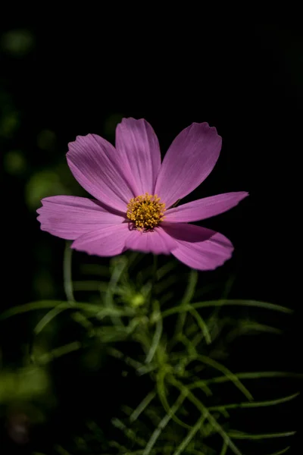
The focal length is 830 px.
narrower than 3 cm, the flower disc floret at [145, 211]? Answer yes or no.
Yes

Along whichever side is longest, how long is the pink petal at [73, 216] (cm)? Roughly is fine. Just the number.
3

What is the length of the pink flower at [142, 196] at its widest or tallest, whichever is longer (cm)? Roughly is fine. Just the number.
7

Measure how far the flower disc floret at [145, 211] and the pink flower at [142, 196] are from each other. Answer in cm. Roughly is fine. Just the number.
1

